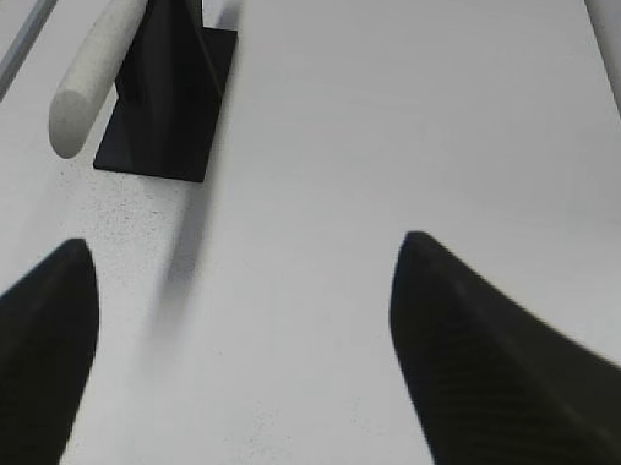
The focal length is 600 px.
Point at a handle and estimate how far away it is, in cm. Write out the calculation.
Position in the image: (87, 82)
Edge pixels: (80, 46), (120, 65)
Apparent size = sqrt((120 - 80)^2 + (65 - 46)^2) = 44 px
Actual size: about 2.0 cm
Depth = focal length * actual size / apparent size = 600 * 2.0 / 44 = 27.3 cm
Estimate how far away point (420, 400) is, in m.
0.107
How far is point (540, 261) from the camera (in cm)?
38.0
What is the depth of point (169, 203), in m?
0.400
